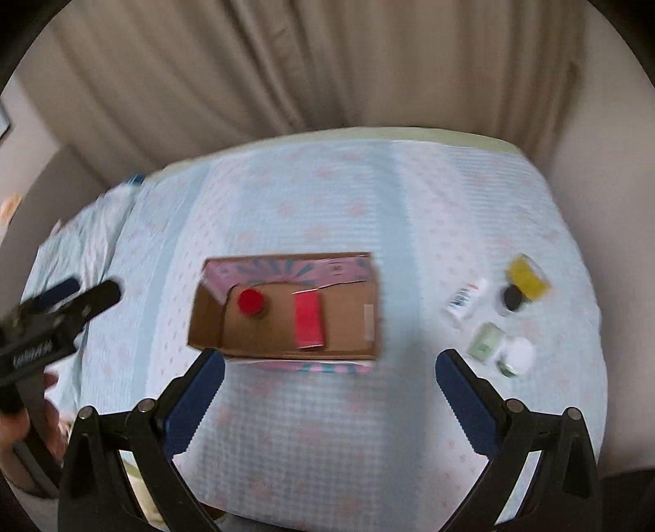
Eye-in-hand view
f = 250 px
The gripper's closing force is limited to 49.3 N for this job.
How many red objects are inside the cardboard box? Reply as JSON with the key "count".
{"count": 2}
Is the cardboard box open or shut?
The cardboard box is open.
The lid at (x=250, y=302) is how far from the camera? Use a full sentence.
The lid at (x=250, y=302) lies at roughly 16.6 inches from the camera.
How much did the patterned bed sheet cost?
The photo can't show what the bed sheet cost, so I can't tell.
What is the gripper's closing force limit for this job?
The closing force limit is 49.3 N.
